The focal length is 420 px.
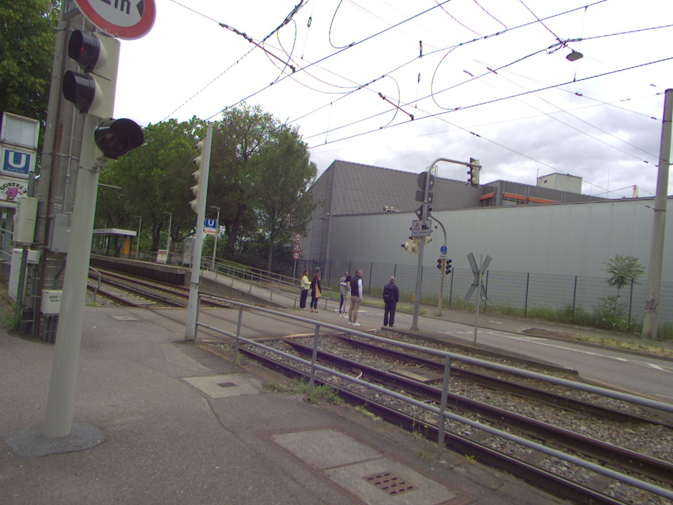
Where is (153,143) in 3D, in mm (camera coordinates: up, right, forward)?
(12931, -22585, 52557)

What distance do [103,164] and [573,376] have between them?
9079mm

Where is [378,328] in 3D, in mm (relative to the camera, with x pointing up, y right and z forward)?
(-2406, 1413, 13635)

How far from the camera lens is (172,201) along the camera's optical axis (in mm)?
50540

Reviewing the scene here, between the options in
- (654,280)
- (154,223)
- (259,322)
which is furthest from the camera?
(154,223)

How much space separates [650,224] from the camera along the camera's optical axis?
71.0 ft

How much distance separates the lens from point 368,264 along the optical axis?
37614 mm

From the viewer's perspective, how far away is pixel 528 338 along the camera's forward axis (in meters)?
16.3

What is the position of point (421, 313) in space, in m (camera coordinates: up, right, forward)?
(-3.27, 4.74, 22.82)

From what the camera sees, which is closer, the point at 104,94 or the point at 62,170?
the point at 104,94

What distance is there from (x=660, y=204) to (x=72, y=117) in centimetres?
2187

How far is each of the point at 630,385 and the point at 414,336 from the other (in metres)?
5.22

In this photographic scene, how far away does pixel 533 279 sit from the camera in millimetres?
26053

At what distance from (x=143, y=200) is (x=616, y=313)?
2184 inches

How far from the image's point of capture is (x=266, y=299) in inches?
748

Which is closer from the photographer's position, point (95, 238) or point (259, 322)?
point (95, 238)

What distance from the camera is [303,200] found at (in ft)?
114

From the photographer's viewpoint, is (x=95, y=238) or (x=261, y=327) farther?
(x=261, y=327)

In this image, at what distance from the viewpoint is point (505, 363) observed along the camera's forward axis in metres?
9.50

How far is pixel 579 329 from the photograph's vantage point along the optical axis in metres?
20.3

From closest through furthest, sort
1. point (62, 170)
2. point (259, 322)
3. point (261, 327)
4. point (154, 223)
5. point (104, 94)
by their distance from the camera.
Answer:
1. point (104, 94)
2. point (62, 170)
3. point (261, 327)
4. point (259, 322)
5. point (154, 223)

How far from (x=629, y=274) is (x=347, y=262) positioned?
2305cm

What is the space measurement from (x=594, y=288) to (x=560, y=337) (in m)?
8.24
